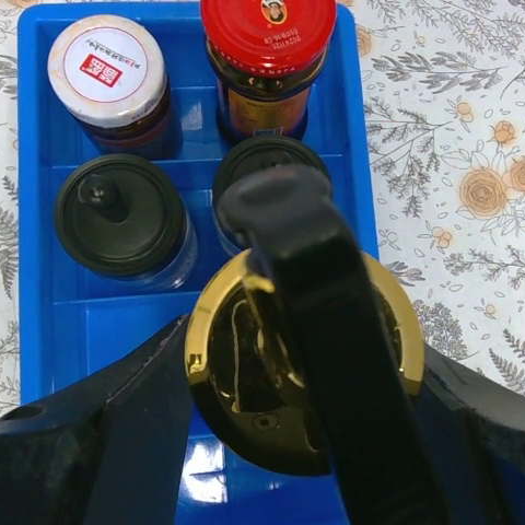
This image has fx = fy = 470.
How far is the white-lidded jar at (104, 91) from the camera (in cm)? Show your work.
Physical size ~ 5.7 cm
Endpoints: (60, 101), (167, 79)
Size in the image = sqrt((167 - 60)**2 + (101 - 79)**2) = 109 px
Distance from the camera = focal length * physical size / size in the image = 470 * 5.7 / 109 = 24.6 cm
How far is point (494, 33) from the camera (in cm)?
39.7
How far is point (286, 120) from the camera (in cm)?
29.2
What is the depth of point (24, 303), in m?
0.248
